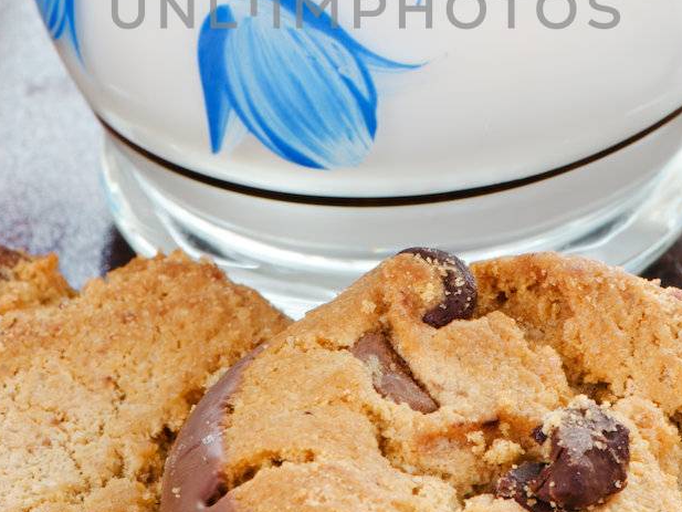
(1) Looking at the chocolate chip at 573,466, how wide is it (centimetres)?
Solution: 0.9
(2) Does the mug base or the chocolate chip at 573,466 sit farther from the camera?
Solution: mug base
